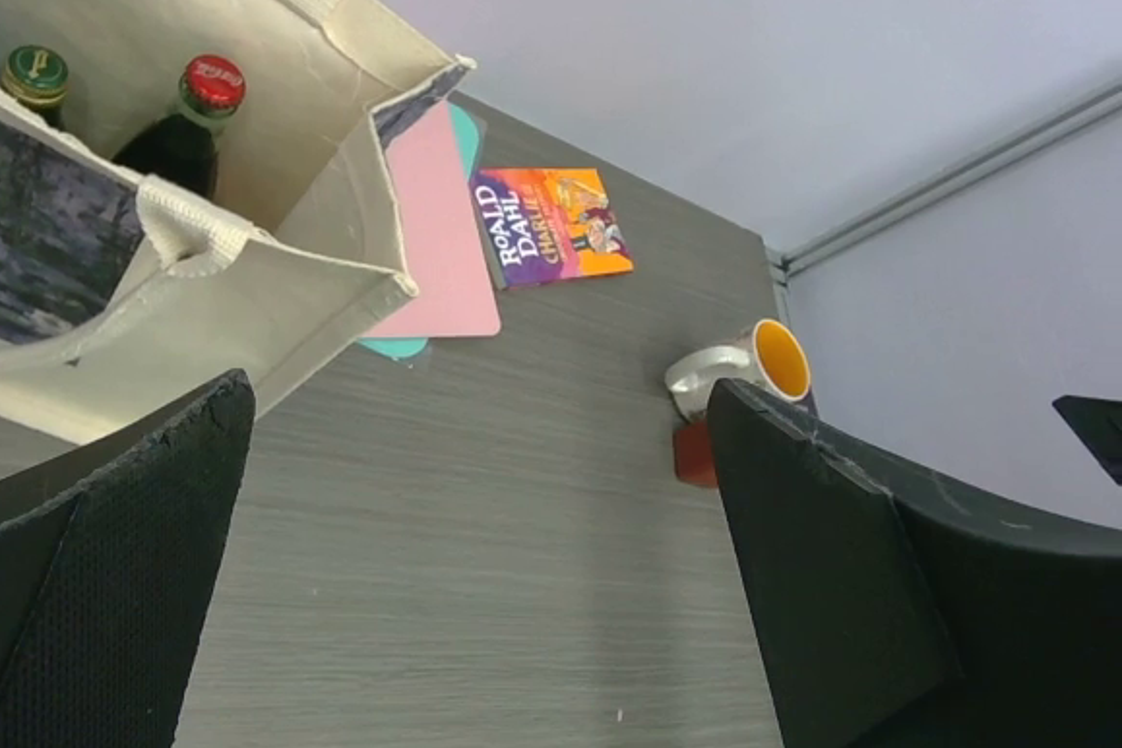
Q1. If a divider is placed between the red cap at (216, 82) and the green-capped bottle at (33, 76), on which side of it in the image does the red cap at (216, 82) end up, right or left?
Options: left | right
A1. right

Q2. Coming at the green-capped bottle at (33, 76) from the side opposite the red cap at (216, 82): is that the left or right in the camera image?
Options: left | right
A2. left

